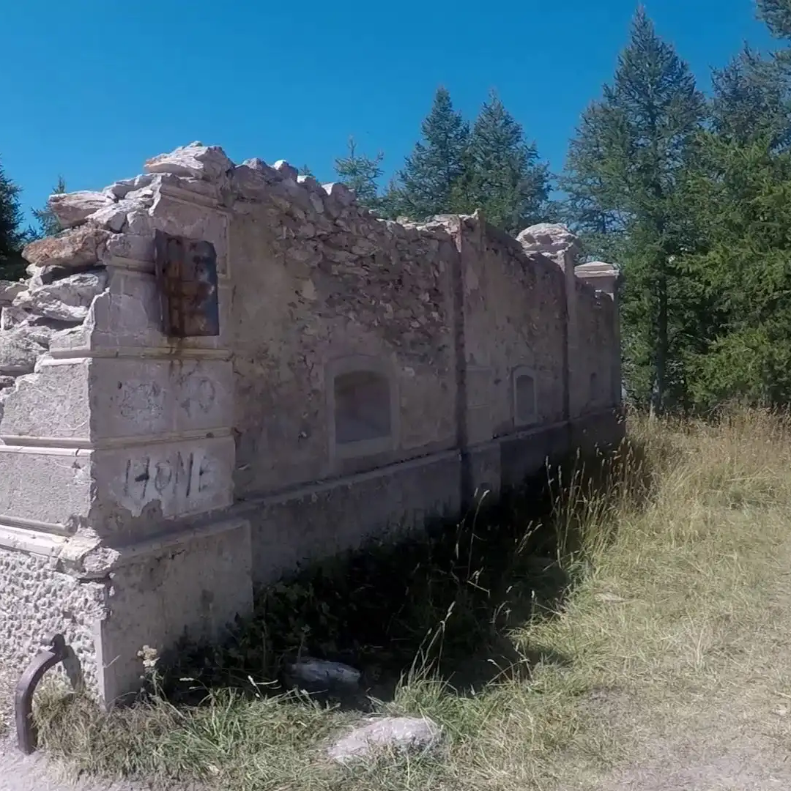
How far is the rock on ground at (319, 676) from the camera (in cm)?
423.8
